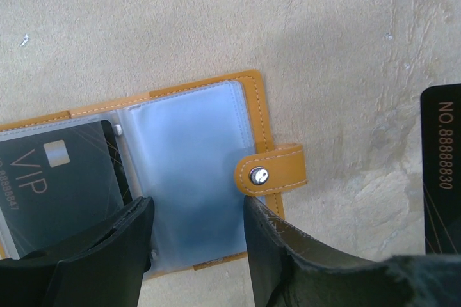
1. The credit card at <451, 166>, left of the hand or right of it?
right
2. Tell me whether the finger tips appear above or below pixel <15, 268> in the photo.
above
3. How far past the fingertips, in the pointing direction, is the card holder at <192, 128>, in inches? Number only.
1.0
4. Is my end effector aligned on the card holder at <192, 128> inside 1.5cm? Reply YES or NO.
NO
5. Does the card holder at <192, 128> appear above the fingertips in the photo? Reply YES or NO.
YES
